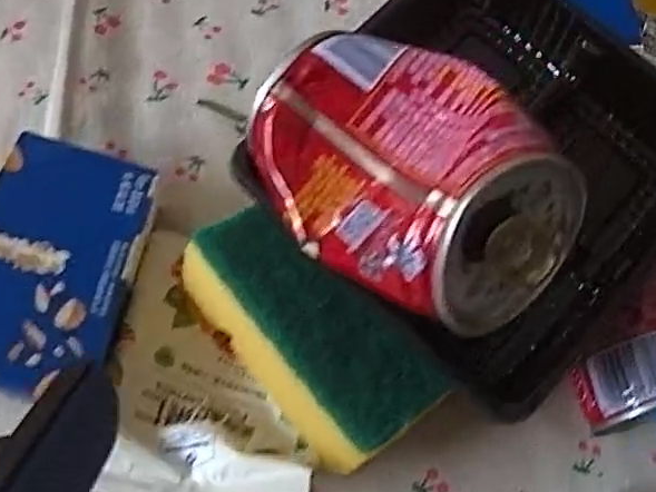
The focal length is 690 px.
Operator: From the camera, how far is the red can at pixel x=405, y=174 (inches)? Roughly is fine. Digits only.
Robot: 7
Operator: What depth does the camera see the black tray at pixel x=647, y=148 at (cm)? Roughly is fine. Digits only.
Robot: 22
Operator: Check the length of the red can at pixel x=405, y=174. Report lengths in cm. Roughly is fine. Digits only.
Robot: 9
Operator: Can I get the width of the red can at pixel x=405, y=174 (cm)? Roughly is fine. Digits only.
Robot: 6
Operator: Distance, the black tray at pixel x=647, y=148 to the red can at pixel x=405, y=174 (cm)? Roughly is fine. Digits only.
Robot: 10
